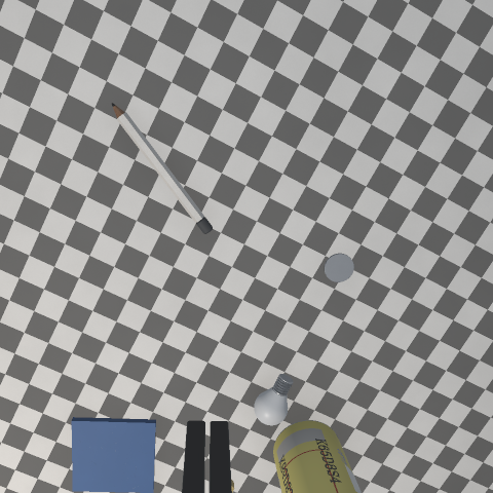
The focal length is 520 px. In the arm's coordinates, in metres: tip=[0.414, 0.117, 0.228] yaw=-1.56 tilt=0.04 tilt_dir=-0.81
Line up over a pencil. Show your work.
Pencil: pixel (162, 169)
Spot straight below the gripper: (199, 201)
Gap right in the picture ≈ -0.024 m
Gap up in the picture ≈ 0.022 m
Picture right, in the arm's axes = (cos(yaw), sin(yaw)) = (cos(-1.56), sin(-1.56)) = (0.011, -1.000)
Picture up, in the arm's axes = (-sin(yaw), cos(yaw)) = (1.000, 0.011)
Move = gap right × picture right + gap up × picture up = -0.024 × (0.011, -1.000) + 0.022 × (1.000, 0.011) = (0.022, 0.024) m
New position = tip + move = (0.414, 0.117) + (0.022, 0.024) = (0.436, 0.141) m
Length of the move = √(0.022² + 0.024²) = 0.033 m
Lined up to begin with (within 0.02 m)? 0.033 ≥ 0.02, so no
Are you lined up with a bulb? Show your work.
Bulb: pixel (273, 402)
Spot straight below the gripper: (199, 201)
Gap right in the picture ≈ 0.056 m
Gap up in the picture ≈ -0.145 m
Picture right, in the arm's axes = (cos(yaw), sin(yaw)) = (cos(-1.56), sin(-1.56)) = (0.011, -1.000)
Picture up, in the arm's axes = (-sin(yaw), cos(yaw)) = (1.000, 0.011)
Move = gap right × picture right + gap up × picture up = 0.056 × (0.011, -1.000) + (-0.145) × (1.000, 0.011) = (-0.144, -0.058) m
New position = tip + move = (0.414, 0.117) + (-0.144, -0.058) = (0.270, 0.059) m
Length of the move = √((-0.144)² + (-0.058)²) = 0.155 m
Lined up (within 0.02 m)? 0.155 ≥ 0.02, so no
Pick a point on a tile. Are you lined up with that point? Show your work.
Tile: pixel (113, 455)
Spot straight below the gripper: (199, 201)
Gap right in the picture ≈ -0.064 m
Gap up in the picture ≈ -0.200 m
Picture right, in the arm's axes = (cos(yaw), sin(yaw)) = (cos(-1.56), sin(-1.56)) = (0.011, -1.000)
Picture up, in the arm's axes = (-sin(yaw), cos(yaw)) = (1.000, 0.011)
Move = gap right × picture right + gap up × picture up = -0.064 × (0.011, -1.000) + (-0.200) × (1.000, 0.011) = (-0.201, 0.062) m
New position = tip + move = (0.414, 0.117) + (-0.201, 0.062) = (0.213, 0.179) m
Length of the move = √((-0.201)² + 0.062²) = 0.210 m
Lined up (within 0.02 m)? 0.210 ≥ 0.02, so no
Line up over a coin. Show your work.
Coin: pixel (339, 267)
Spot straight below the gripper: (199, 201)
Gap right in the picture ≈ 0.102 m
Gap up in the picture ≈ -0.047 m
Picture right, in the arm's axes = (cos(yaw), sin(yaw)) = (cos(-1.56), sin(-1.56)) = (0.011, -1.000)
Picture up, in the arm's axes = (-sin(yaw), cos(yaw)) = (1.000, 0.011)
Move = gap right × picture right + gap up × picture up = 0.102 × (0.011, -1.000) + (-0.047) × (1.000, 0.011) = (-0.046, -0.103) m
New position = tip + move = (0.414, 0.117) + (-0.046, -0.103) = (0.368, 0.014) m
Length of the move = √((-0.046)² + (-0.103)²) = 0.113 m
Lined up to begin with (within 0.02 m)? 0.113 ≥ 0.02, so no
